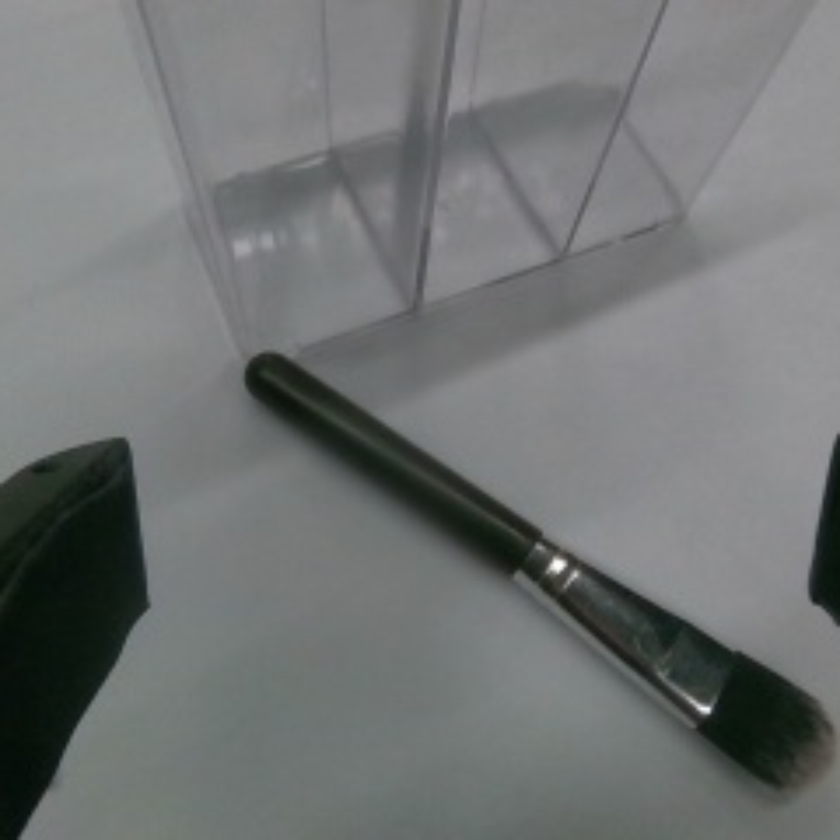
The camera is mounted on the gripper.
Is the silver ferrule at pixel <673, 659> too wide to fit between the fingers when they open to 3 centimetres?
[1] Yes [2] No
2
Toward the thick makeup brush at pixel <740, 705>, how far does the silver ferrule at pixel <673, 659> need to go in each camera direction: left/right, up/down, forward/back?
right by 1.2 centimetres, then down by 0.8 centimetres, then back by 0.3 centimetres
